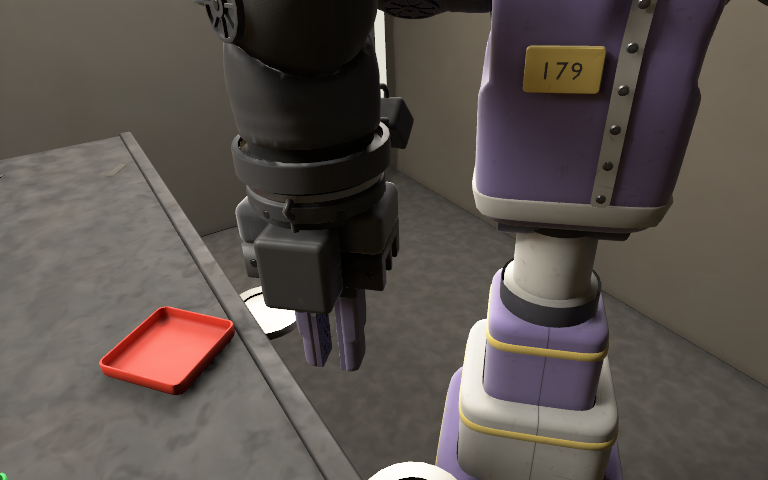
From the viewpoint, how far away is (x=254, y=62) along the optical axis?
195 millimetres

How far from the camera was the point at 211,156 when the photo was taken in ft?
7.39

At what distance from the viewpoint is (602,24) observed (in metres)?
0.43

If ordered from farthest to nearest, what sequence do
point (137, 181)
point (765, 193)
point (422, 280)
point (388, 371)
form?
point (422, 280) > point (388, 371) > point (765, 193) > point (137, 181)

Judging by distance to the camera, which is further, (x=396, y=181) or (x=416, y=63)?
(x=396, y=181)

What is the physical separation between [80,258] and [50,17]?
1.41m

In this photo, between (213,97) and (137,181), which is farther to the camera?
(213,97)

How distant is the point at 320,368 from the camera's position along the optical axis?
1.66m

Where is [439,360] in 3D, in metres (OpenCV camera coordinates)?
(0.173, 0.376, 1.666)

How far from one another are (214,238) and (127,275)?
169.0 cm

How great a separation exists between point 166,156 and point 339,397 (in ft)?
4.09

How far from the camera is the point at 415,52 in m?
2.46

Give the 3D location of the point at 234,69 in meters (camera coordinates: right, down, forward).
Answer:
(-0.056, -0.063, 0.199)

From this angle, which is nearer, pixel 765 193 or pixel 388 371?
pixel 765 193

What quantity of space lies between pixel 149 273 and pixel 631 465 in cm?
122.1

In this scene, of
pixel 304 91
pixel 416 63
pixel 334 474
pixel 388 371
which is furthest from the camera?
pixel 416 63

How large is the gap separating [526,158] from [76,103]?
1.91 metres

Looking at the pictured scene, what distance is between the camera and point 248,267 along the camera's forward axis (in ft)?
0.85

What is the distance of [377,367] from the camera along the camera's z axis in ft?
5.41

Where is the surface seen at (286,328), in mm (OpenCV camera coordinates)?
(-129, 117, 706)

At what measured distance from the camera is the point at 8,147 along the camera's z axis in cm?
185.5

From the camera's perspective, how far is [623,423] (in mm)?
1435

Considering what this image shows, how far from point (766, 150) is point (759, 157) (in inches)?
0.94
